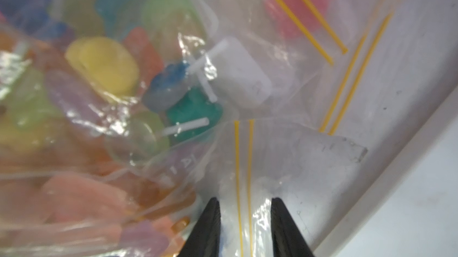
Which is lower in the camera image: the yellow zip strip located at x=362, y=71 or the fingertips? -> In the camera image, the fingertips appear lower than the yellow zip strip located at x=362, y=71.
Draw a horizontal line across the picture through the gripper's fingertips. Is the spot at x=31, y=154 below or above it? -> In the picture, the spot at x=31, y=154 is above the gripper's fingertips.
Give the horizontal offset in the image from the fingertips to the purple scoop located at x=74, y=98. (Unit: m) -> Close to 0.055 m to the left.
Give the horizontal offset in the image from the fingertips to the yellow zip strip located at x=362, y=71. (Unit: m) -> Close to 0.050 m to the right.
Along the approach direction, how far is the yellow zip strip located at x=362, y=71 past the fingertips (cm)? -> About 1.6 cm along the axis.
